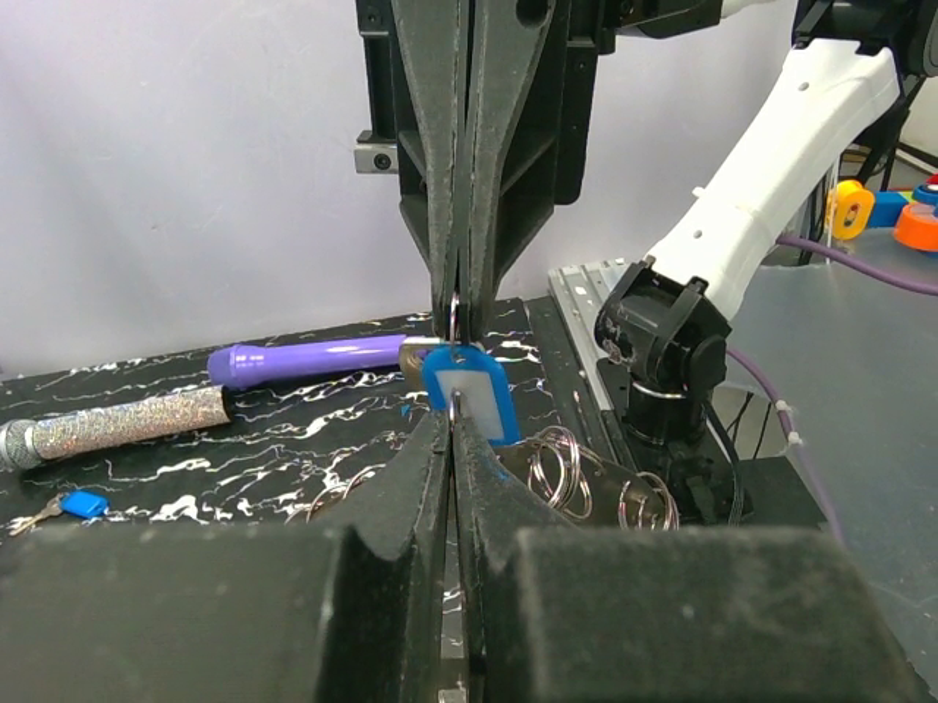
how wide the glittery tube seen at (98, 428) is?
3.7 cm.
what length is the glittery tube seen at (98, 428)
18.5 cm.
